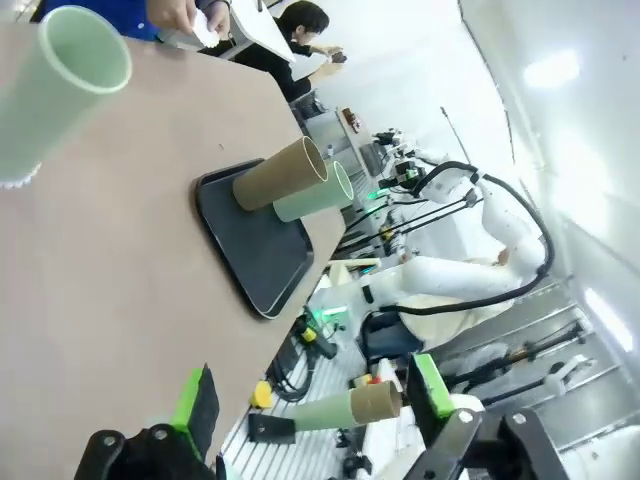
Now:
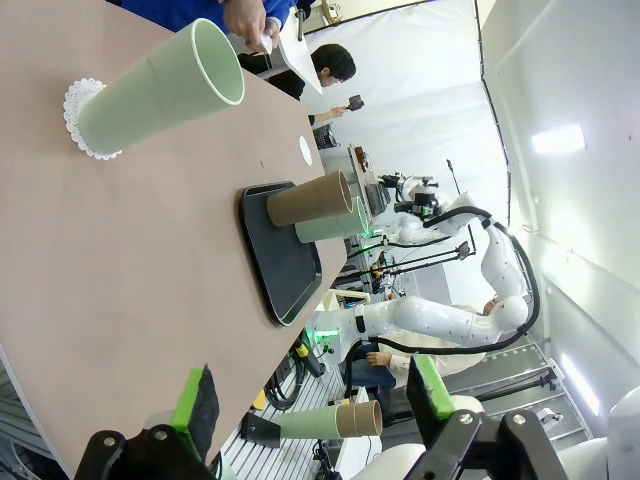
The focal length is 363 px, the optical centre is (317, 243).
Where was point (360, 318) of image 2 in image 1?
[367, 289]
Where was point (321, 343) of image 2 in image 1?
[330, 322]
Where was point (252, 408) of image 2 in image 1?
[257, 408]
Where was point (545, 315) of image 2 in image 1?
[565, 251]
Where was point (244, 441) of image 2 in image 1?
[254, 444]
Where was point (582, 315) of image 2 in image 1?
[602, 248]
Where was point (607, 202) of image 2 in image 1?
[611, 129]
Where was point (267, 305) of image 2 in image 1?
[245, 301]
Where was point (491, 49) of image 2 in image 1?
out of view
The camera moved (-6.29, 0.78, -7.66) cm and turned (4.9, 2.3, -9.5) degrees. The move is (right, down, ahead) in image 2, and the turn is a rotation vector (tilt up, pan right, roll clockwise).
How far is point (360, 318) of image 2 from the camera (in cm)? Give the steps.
Match in image 1: (367, 289)
Lens distortion: small
Corrected for the turn = (367, 289) rotated by (-4.9, -2.3, 9.5) degrees = (342, 327)
Shift in x = 342 - 360 = -18 px
Pixels from centre = 342 - 317 = 25 px
Depth = (focal length * move right - pixels from centre * move ahead) / shift = (363 * (-6.29) - 25 * (-7.66)) / (-18) = (-2283.27 - (-191.5)) / (-18) = -2091.77 / (-18) = 116.2 cm
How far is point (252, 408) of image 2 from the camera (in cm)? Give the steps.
Match in image 1: (257, 408)
Lens distortion: too large to triangulate
Depth ≈ 71.8 cm
